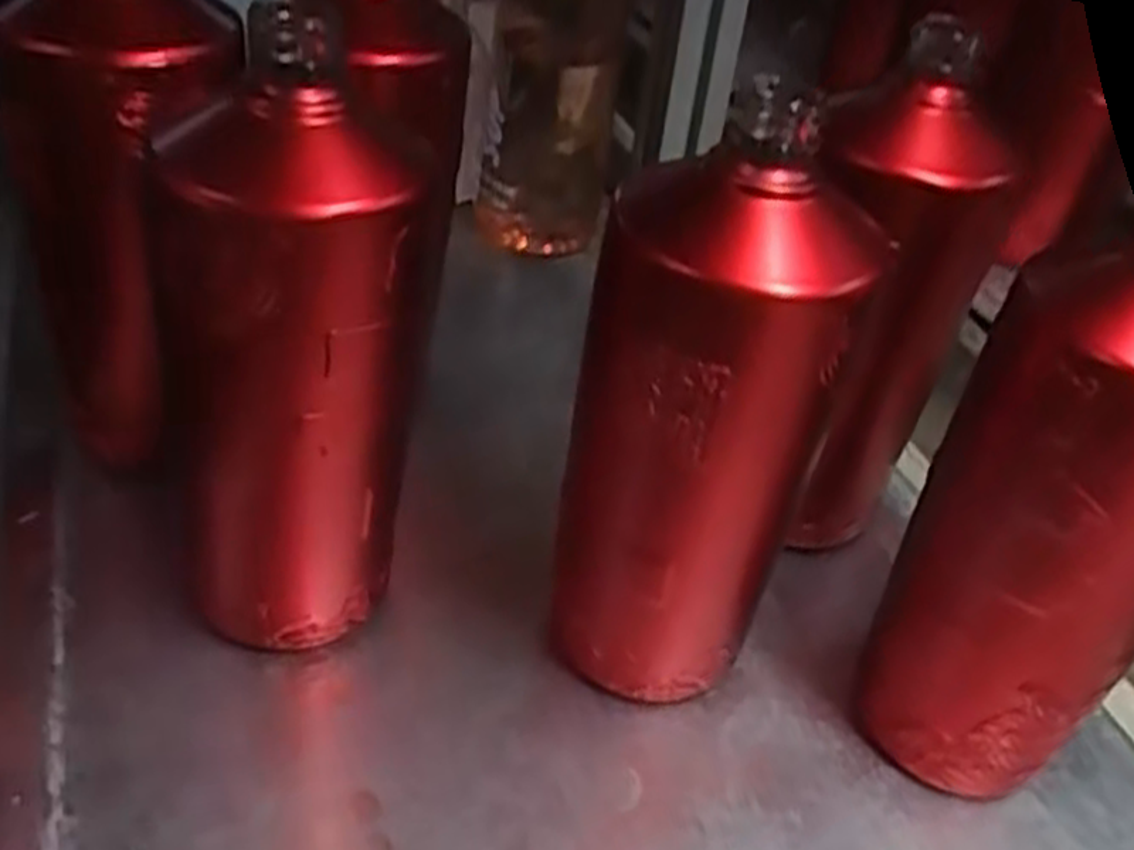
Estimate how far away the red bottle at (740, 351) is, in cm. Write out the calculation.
Edge pixels: (813, 96), (578, 674)
Actual size: about 21.0 cm
Size in pixels = sqrt((813 - 578)^2 + (674 - 96)^2) = 624 px
Focal length: about 1090 px
Distance = focal length * actual size / size in pixels = 1090 * 21.0 / 624 = 36.7 cm
